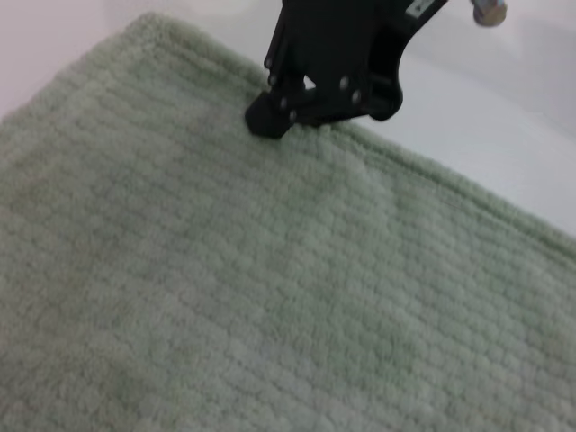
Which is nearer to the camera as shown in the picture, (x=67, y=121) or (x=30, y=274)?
(x=30, y=274)

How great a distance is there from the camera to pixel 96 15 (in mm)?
297

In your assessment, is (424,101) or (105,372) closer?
(105,372)

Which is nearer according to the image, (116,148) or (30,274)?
(30,274)

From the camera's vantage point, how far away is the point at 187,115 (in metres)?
0.275

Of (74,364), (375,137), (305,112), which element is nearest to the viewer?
(74,364)

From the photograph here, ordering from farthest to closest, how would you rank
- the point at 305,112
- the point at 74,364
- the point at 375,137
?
the point at 375,137 > the point at 305,112 > the point at 74,364

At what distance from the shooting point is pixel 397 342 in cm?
23.6

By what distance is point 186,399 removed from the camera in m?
0.203

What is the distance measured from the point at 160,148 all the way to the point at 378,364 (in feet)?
0.455

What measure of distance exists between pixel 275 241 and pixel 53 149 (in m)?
0.107

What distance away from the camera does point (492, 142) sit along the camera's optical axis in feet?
1.064

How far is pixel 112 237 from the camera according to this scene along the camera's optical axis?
23.1cm

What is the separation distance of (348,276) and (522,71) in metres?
0.217

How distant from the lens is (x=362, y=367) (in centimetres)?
22.6

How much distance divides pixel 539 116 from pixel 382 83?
18.0cm

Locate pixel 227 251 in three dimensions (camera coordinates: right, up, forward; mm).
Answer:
(-24, -15, 240)

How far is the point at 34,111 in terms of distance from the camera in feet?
0.836

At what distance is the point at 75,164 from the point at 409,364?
0.554 feet

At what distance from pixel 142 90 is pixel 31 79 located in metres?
0.051

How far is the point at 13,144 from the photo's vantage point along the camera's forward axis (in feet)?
0.796

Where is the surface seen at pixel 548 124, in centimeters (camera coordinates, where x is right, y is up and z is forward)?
(16.6, 5.9, 34.6)

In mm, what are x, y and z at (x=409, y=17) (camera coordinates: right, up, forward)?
(44, 69, 190)
